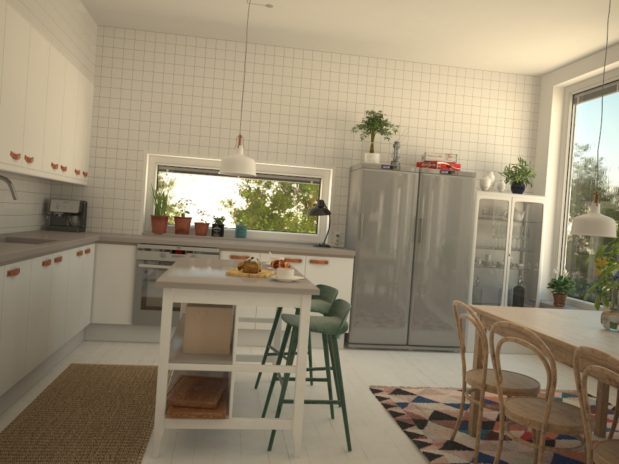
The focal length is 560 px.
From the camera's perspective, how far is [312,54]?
18.5 ft

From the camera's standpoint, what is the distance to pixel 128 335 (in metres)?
4.99

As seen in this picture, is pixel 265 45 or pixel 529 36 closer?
pixel 529 36

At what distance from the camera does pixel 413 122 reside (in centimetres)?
581

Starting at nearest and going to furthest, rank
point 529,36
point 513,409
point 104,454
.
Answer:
point 513,409, point 104,454, point 529,36

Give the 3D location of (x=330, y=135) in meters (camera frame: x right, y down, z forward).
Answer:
(0.21, -0.98, 5.69)

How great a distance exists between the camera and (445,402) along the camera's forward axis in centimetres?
388

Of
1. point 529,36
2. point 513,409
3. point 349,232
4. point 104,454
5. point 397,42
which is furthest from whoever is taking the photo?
point 349,232

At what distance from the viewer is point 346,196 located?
574cm

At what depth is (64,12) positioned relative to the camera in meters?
4.31

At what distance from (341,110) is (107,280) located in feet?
9.12

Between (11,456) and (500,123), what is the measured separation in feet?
17.2

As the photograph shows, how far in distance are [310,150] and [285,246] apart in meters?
1.13

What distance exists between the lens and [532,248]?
5.56m

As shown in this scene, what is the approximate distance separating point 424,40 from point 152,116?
2668 millimetres

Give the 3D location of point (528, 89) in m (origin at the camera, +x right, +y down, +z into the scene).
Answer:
(2.36, -1.53, 5.98)

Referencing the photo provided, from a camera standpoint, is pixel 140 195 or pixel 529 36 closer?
pixel 529 36

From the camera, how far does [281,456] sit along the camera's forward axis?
2.85 m

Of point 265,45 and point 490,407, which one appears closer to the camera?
point 490,407

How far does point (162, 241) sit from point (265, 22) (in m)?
2.12

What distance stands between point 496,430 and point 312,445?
1.17 meters

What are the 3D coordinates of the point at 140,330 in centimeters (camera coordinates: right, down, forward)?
(-150, 88, 500)

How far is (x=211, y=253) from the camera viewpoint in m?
4.98
